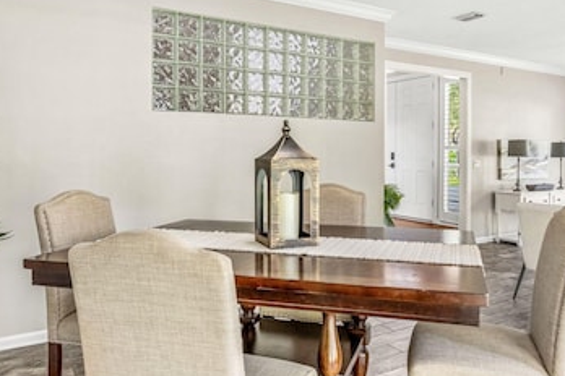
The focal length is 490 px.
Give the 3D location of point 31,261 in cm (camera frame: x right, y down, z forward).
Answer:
(-84, 25, 176)

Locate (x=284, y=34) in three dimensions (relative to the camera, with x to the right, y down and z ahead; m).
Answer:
(0.03, -1.25, 3.98)

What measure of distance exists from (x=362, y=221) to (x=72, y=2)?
2319mm

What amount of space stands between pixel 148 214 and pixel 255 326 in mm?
1646

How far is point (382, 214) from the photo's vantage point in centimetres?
449

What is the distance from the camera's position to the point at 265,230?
1.94m

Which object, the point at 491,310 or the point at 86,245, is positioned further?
the point at 491,310

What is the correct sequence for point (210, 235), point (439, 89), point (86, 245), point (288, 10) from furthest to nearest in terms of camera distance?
1. point (439, 89)
2. point (288, 10)
3. point (210, 235)
4. point (86, 245)

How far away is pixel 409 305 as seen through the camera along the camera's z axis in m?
1.33

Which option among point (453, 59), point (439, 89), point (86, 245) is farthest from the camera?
point (439, 89)

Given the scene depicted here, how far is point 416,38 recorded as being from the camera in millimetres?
5444

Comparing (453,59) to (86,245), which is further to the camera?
(453,59)

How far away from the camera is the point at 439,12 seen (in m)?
4.39

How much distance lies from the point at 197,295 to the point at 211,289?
4 centimetres

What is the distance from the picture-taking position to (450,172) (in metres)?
7.27

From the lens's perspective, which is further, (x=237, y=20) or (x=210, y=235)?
(x=237, y=20)

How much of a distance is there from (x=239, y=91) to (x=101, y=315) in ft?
8.98

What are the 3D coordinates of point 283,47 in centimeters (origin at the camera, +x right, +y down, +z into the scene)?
(2, -114, 398)

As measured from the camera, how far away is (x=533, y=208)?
3.43m

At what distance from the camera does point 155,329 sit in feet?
3.99

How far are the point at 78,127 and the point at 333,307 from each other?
250 cm

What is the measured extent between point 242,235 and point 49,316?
81cm

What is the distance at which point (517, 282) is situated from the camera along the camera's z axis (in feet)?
13.3
